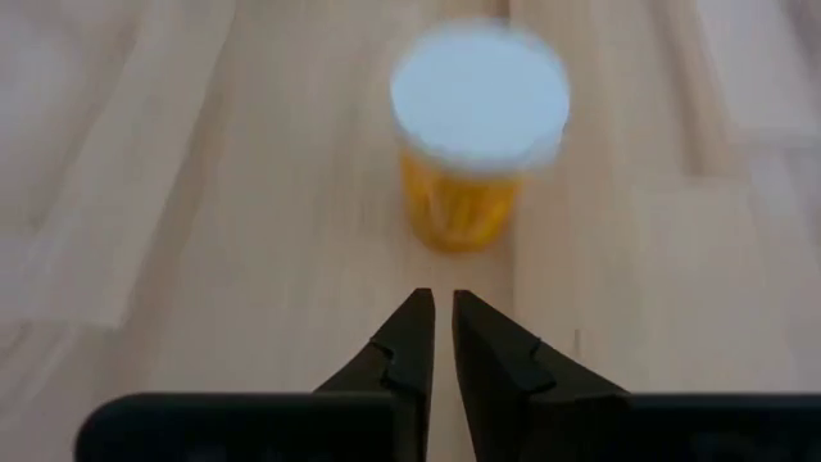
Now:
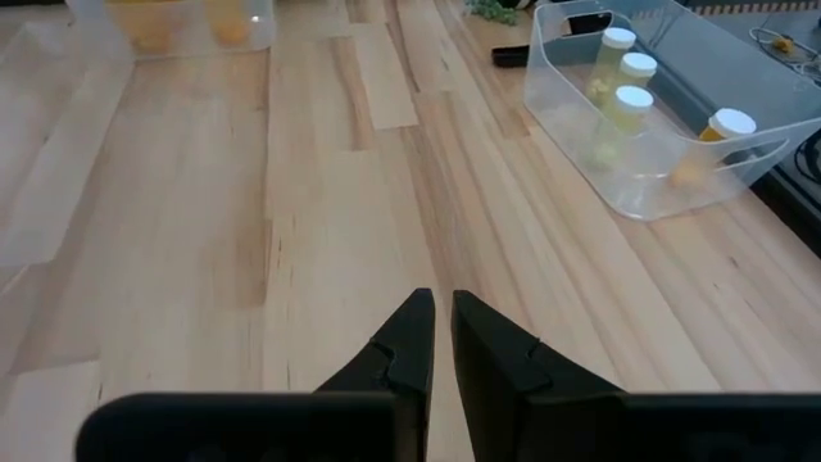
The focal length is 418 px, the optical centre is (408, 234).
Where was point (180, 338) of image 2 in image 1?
out of view
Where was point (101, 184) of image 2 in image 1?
[210, 159]
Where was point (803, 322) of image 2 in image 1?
out of view
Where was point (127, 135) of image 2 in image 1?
[258, 55]
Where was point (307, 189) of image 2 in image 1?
[599, 262]
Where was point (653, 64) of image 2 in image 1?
out of view
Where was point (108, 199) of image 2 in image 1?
[218, 200]
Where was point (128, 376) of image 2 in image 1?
out of view
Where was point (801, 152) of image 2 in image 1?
out of view
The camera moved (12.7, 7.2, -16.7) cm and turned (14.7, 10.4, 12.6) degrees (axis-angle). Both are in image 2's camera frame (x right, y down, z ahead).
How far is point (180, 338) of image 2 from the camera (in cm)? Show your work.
Match in image 1: out of view, so can't triangulate
Depth ≈ 24.5 cm
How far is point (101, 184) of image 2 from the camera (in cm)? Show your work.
Match in image 1: (210, 159)
Lens distortion: small
Corrected for the turn = (210, 159) rotated by (-14.7, -10.4, -12.6) degrees = (106, 323)
Disparity in y = 323 − 184 = 139 px
Pixels from centre = 323 − 234 = 89 px
Depth = (focal length × move down − pixels from centre × move ahead) ÷ disparity = (418 × 7.2 − 89 × (-16.7)) ÷ 139 = (3009.6 − (-1486.3)) ÷ 139 = 4495.9 ÷ 139 = 32.3 cm
